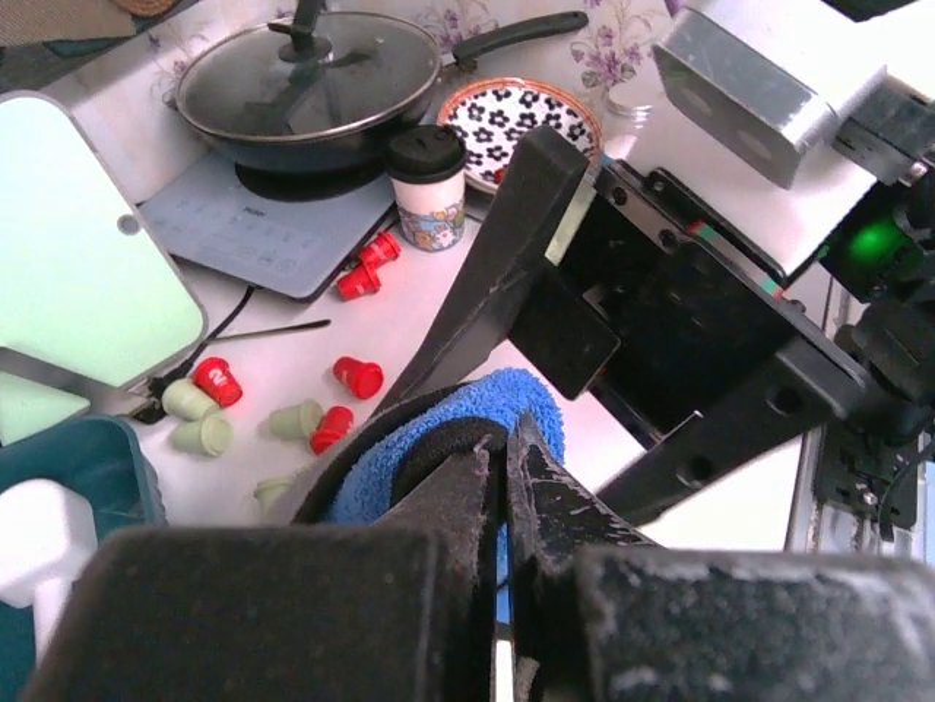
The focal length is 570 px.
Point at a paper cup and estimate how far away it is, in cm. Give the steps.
Location: (430, 208)
Opposite edges: (401, 216), (463, 209)
Size in the image = √((463 − 401)² + (216 − 209)²) = 62 px
Actual size ≈ 6.9 cm
Distance from the camera = focal length × actual size ÷ size in the image = 570 × 6.9 ÷ 62 = 63.4 cm
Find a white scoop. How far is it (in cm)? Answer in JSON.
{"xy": [47, 519], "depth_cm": 43.0}
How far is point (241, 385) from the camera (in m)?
0.556
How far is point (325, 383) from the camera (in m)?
0.553
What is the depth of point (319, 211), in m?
0.643
